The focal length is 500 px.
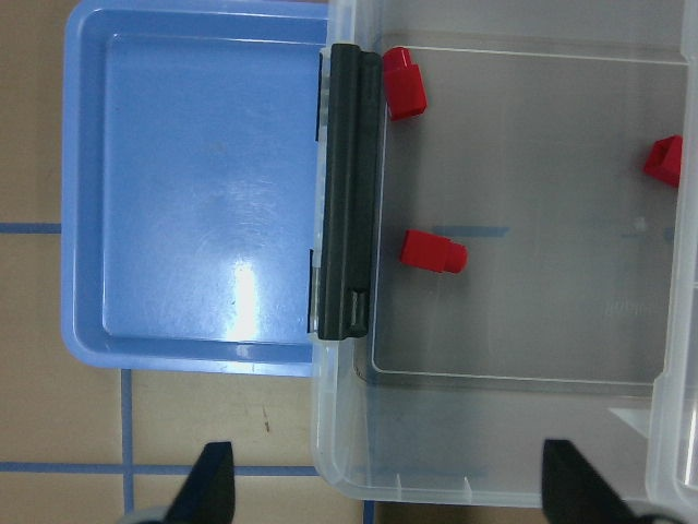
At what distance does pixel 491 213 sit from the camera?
0.481 metres

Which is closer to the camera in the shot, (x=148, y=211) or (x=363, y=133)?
(x=363, y=133)

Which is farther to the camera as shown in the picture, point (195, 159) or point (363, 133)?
point (195, 159)

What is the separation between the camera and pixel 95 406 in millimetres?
496

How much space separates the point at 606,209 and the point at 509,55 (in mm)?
172

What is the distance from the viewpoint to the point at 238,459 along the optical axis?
0.500 meters

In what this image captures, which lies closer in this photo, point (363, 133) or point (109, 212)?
point (363, 133)

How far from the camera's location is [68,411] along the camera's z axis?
1.630ft

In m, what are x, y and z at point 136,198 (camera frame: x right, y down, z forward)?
(-0.207, -0.061, 0.482)

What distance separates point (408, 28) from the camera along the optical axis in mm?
472

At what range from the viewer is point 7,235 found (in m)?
0.487

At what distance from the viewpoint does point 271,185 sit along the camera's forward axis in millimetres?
481

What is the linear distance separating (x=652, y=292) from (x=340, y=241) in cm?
34.5

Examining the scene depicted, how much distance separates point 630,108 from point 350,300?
350mm

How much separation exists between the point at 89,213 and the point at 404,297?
12.04 inches

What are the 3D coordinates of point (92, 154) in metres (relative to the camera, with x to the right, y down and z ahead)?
(-0.244, -0.100, 0.470)

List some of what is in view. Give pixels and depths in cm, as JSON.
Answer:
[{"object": "black latch", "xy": [347, 187], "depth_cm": 31.1}]

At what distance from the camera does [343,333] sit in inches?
12.34
